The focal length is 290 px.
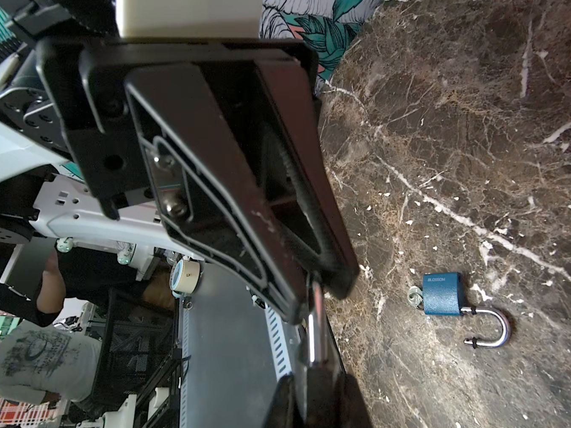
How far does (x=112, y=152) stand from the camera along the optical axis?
11.0cm

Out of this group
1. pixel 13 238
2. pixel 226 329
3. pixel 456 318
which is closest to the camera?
pixel 456 318

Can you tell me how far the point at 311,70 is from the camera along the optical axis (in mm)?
135

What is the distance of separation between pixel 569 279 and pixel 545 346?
0.166ft

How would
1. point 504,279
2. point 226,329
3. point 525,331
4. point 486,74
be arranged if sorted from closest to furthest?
point 525,331 < point 504,279 < point 486,74 < point 226,329

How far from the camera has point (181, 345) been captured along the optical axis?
784mm

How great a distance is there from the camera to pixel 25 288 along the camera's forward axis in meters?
0.790

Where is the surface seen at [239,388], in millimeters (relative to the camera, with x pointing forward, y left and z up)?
(501, 78, -290)

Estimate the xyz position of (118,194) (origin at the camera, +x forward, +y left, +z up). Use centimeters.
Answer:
(12.6, 6.8, 0.7)

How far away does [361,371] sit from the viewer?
0.316 m

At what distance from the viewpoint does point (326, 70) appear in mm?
635

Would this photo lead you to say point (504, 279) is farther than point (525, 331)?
Yes

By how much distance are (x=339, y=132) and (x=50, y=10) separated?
16.16 inches

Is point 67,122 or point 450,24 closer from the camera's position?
point 67,122

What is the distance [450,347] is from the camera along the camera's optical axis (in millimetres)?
246

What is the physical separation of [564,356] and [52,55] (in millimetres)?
317

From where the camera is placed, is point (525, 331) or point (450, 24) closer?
point (525, 331)

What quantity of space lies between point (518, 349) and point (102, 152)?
294mm

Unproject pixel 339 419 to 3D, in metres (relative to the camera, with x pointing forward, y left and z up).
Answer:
(0.068, -0.014, -0.049)

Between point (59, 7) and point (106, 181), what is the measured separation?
8.2 centimetres

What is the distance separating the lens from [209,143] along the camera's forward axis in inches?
3.31

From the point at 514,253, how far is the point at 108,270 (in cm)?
138.6

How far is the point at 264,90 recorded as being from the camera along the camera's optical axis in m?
0.099
